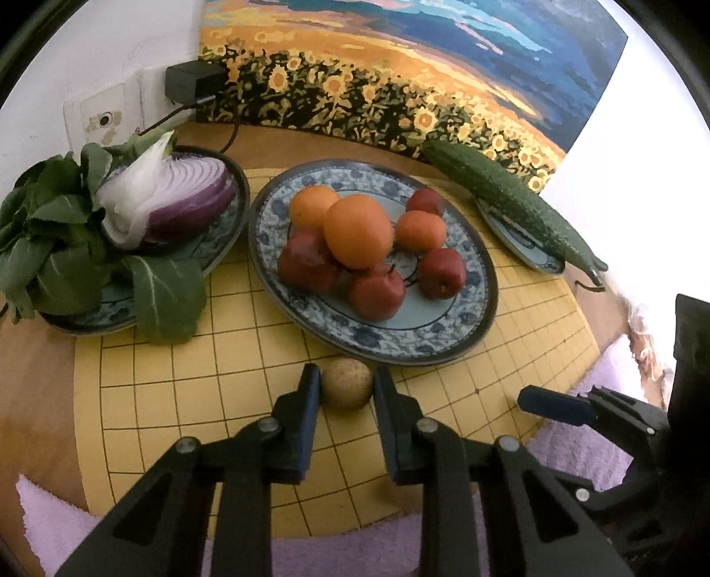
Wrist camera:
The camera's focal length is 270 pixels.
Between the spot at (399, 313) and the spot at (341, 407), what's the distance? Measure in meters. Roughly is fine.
Around 0.07m, point to point.
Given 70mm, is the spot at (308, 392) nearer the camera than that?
no
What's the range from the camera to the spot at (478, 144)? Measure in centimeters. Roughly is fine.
I'd estimate 27cm.
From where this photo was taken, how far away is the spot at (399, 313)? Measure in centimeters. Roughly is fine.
It's 16cm away.
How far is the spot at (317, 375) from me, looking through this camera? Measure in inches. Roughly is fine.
The depth is 4in.
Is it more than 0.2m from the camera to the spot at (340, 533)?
no
